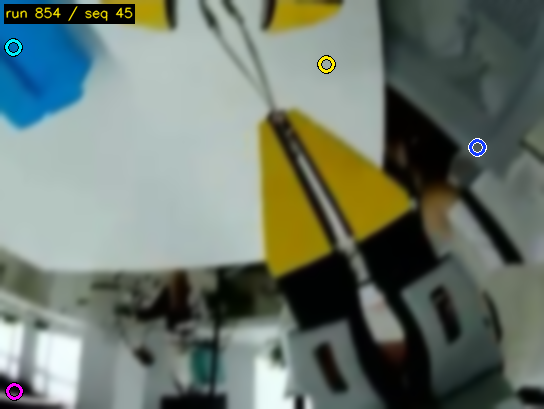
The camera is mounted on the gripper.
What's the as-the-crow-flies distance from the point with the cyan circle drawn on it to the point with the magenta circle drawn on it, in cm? From the point with the cyan circle drawn on it to the point with the magenta circle drawn on it it is 655.1 cm.
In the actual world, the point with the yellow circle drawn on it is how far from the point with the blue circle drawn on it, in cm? As the crow flies, the point with the yellow circle drawn on it to the point with the blue circle drawn on it is 17.3 cm.
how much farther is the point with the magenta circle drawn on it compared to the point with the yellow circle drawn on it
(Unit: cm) Taking the point with the yellow circle drawn on it as the reference, the point with the magenta circle drawn on it is farther away by 297.5 cm.
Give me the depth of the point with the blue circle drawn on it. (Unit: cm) The depth of the point with the blue circle drawn on it is 23.3 cm.
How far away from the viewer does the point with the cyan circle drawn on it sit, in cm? From the viewpoint of this photo, the point with the cyan circle drawn on it is 20.2 cm away.
